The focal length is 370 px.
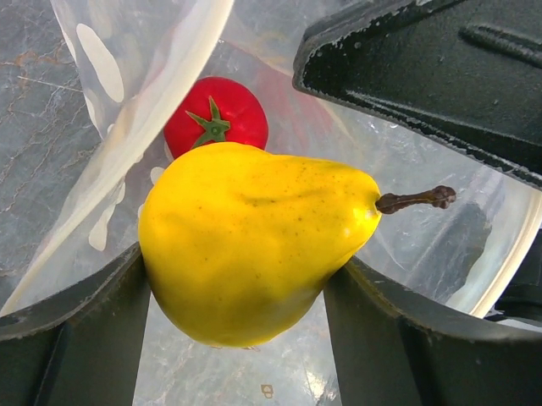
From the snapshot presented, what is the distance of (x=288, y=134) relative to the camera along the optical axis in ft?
1.24

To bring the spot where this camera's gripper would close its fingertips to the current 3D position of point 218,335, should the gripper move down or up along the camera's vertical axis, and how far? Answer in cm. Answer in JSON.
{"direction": "down", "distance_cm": 2.5}

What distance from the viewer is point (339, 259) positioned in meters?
0.11

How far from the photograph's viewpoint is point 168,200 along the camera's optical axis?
113mm

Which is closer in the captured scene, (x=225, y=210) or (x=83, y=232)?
(x=225, y=210)

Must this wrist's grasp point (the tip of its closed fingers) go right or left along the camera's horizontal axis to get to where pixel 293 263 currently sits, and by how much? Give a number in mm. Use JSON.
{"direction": "right", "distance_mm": 20}

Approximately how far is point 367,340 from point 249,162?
61mm

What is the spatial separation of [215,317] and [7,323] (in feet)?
0.20

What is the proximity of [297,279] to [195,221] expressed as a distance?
0.117ft

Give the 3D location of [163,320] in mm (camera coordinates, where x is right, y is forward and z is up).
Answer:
(-90, 301, -99)

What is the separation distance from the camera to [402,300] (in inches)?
3.48

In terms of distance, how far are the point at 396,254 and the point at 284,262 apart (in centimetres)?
35.9

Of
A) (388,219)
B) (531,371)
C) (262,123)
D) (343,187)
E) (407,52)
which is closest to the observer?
(531,371)

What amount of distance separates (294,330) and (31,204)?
257mm

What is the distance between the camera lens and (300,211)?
10.7cm

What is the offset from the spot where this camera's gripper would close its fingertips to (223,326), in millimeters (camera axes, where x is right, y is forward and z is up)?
(-2, -32, -21)

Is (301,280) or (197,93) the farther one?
(197,93)

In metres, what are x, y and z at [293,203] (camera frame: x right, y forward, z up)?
(0.006, 0.107, 0.000)

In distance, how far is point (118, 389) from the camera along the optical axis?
99 millimetres

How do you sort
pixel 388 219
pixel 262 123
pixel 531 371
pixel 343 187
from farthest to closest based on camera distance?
pixel 388 219, pixel 262 123, pixel 343 187, pixel 531 371

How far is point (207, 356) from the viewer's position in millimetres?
316

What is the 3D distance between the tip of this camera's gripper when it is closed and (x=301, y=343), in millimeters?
250

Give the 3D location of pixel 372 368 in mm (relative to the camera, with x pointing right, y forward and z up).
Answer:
(25, 92, -41)

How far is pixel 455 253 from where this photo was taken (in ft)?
1.57

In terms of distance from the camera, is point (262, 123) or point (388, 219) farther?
point (388, 219)

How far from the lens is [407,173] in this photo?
0.46 meters

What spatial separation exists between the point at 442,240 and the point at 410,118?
0.43m
